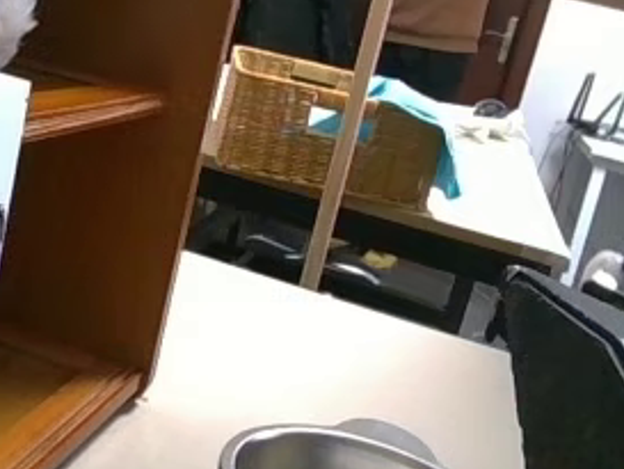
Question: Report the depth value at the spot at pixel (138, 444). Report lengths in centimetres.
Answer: about 46.2 cm

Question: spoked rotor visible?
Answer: no

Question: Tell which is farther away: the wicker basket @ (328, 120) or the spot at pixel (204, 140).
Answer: the wicker basket @ (328, 120)

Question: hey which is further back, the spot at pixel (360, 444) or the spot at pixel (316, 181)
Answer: the spot at pixel (316, 181)

